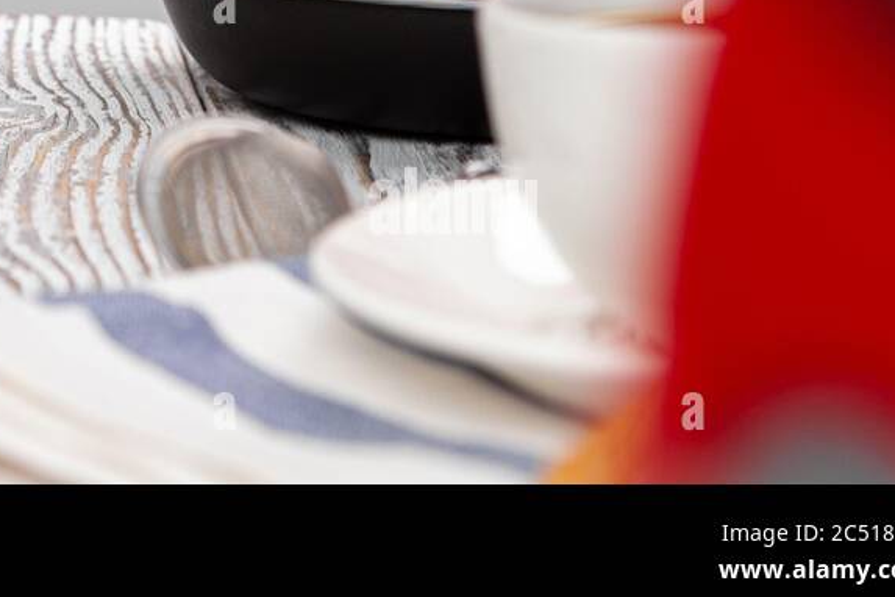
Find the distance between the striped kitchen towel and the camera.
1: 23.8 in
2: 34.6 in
1
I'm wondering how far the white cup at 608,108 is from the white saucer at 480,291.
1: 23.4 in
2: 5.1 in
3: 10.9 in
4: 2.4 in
4
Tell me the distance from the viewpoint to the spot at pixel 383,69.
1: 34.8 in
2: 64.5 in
1
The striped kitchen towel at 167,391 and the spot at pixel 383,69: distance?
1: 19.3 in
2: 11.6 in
2
